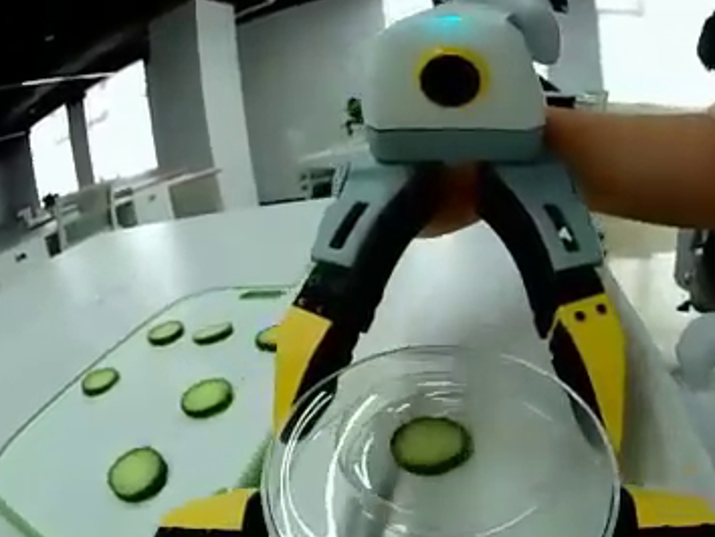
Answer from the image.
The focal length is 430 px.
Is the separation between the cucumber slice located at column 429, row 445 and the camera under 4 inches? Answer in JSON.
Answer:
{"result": false}
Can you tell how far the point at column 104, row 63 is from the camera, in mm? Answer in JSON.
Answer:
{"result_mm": 4436}
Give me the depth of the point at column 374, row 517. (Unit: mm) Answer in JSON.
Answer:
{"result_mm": 118}
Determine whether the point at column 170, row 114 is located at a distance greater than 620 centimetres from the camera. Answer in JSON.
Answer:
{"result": false}
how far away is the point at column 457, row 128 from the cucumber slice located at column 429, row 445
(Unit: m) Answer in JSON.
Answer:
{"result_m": 0.120}
